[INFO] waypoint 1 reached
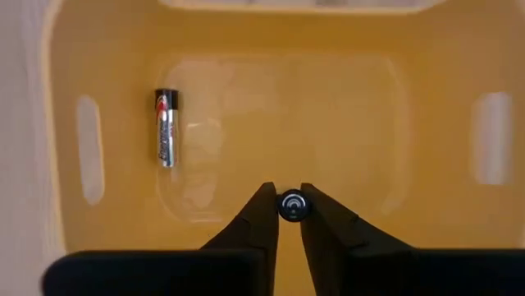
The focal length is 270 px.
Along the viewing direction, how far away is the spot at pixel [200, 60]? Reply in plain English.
The camera is 176mm from the spot at pixel [200, 60].
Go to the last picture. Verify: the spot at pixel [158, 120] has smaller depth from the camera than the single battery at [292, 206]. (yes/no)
No.
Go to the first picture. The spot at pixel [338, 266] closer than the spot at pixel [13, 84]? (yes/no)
Yes.
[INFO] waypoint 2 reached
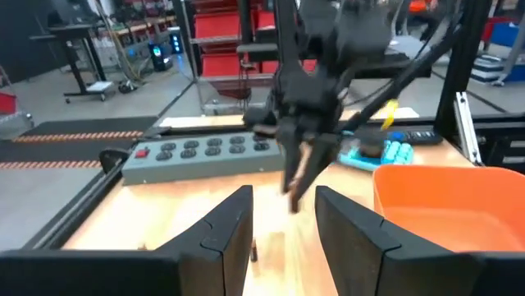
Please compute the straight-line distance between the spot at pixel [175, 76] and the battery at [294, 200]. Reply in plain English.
Best guess: 4805mm.
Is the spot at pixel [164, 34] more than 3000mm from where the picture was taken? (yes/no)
Yes.
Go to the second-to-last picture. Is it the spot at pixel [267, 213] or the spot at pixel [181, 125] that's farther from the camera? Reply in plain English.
That's the spot at pixel [181, 125].
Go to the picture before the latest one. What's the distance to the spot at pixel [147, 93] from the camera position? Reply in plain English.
Maybe 168mm.
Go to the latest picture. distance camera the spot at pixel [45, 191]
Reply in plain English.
Around 1983mm.
